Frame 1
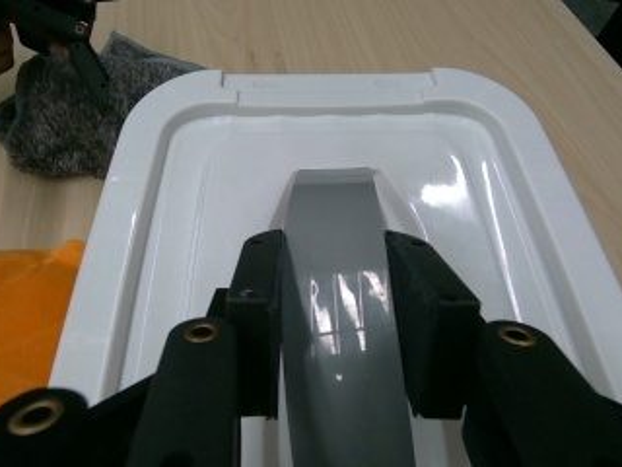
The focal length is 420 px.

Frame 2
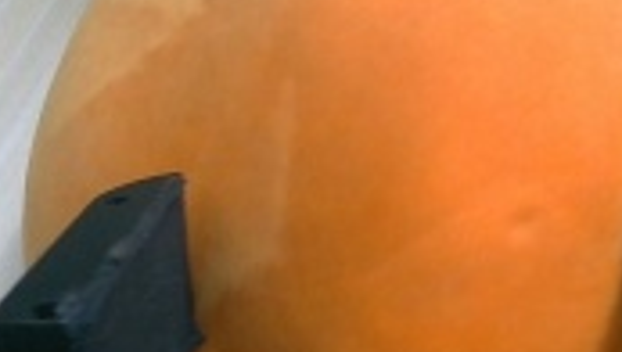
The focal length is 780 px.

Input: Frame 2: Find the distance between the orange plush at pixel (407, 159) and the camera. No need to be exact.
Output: 9 centimetres
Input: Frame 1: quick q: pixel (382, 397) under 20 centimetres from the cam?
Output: yes
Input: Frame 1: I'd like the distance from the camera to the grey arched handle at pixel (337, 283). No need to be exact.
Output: 9 centimetres
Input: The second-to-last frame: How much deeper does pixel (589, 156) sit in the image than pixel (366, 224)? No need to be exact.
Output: 25 centimetres
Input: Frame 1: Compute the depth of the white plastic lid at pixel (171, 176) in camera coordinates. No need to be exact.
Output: 17 centimetres
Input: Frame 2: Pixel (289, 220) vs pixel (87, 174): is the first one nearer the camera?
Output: yes
